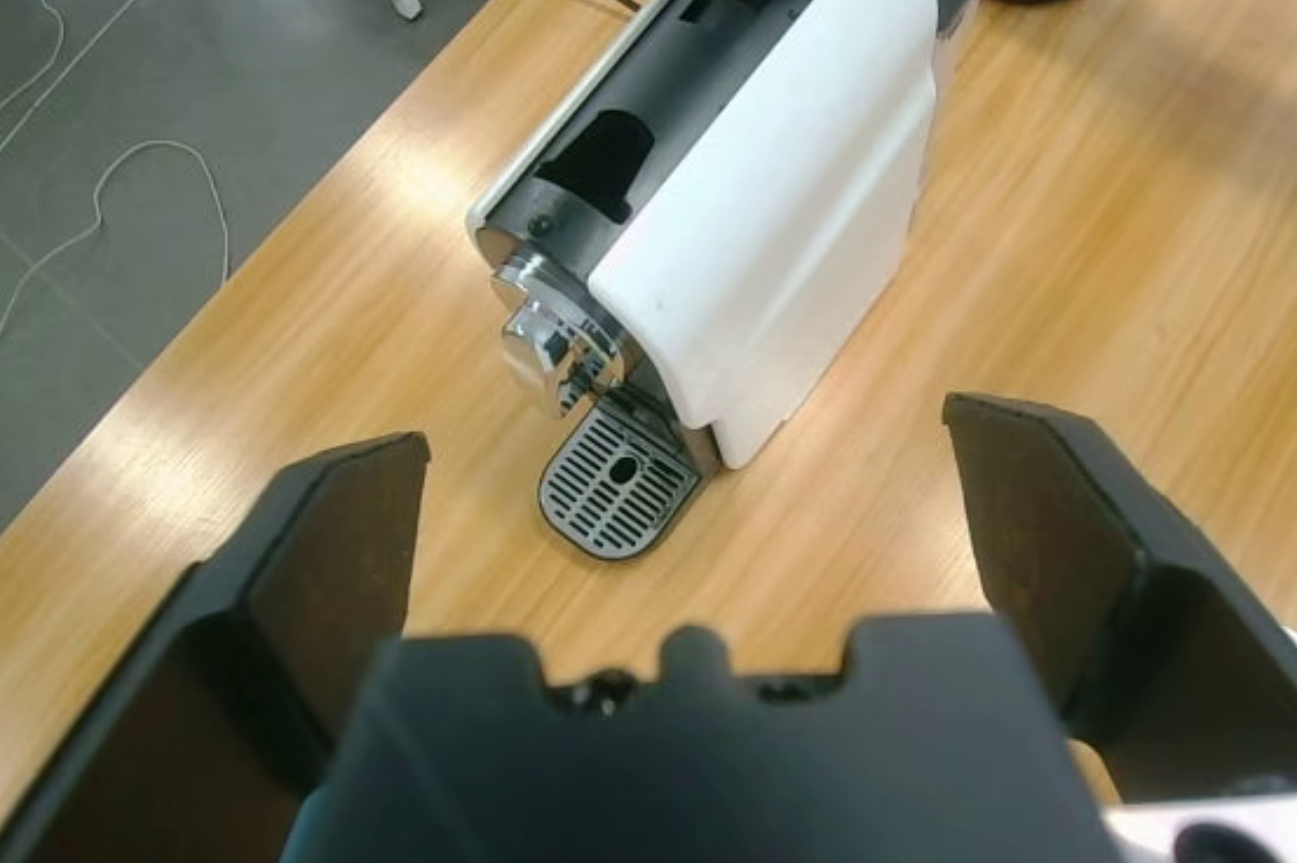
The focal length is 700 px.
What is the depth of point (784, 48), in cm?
24.5
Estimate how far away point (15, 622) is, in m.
0.474
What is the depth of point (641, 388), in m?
0.308
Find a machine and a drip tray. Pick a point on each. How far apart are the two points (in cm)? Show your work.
Machine: at (690, 238), depth ≈ 24.0 cm
Drip tray: at (613, 491), depth ≈ 41.4 cm
Gap in the image plane ≈ 10.0 cm
Depth gap = 41.4 - 24.0 = 17.4 cm
Straight-line distance = √(gap in the image plane² + depth gap²) = √(10.0² + 17.4²) = 20.1 cm
